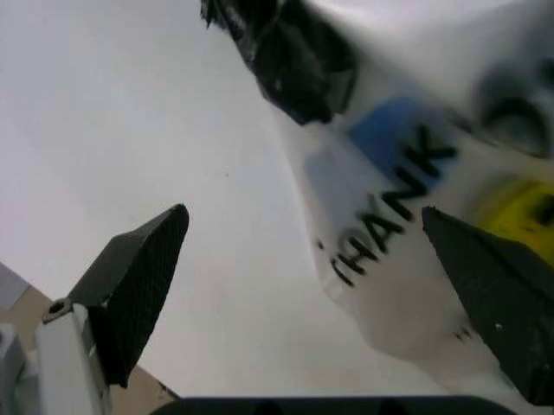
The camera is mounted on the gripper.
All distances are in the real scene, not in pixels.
distance from pixel <451, 308> to pixel <235, 226>? Answer in a sentence.
A straight line from pixel <451, 308> to pixel <235, 226> would be 22.0 cm long.
the depth at pixel <67, 191>? Answer in a sentence.
Seen from the camera, pixel <67, 191> lies at a depth of 41.2 cm.
How much greater is the camera distance to pixel <220, 351> than to pixel <340, 347>? Answer in a sentence.
Pixel <220, 351> sits deeper in the scene than pixel <340, 347>, by 14.0 cm.
Any idea how far pixel <340, 347> is from pixel <353, 345>? Answer in a sentence.
Pixel <353, 345> lies at a distance from pixel <340, 347> of about 2.0 cm.
What distance is pixel <353, 345> from the camera at? Answer in a sentence.
The scene depth at pixel <353, 345> is 35.5 cm.
Of pixel <451, 308> and pixel <235, 226>, is the latter farther from the camera?
Yep.
Measure pixel <67, 191> to pixel <343, 32>, straight line. Answer in a sentence.
Between pixel <67, 191> and pixel <343, 32>, the distance is 42.9 cm.
What's the camera depth reading for pixel <343, 32>? Answer in a sentence.
The picture puts pixel <343, 32> at a depth of 16.3 cm.
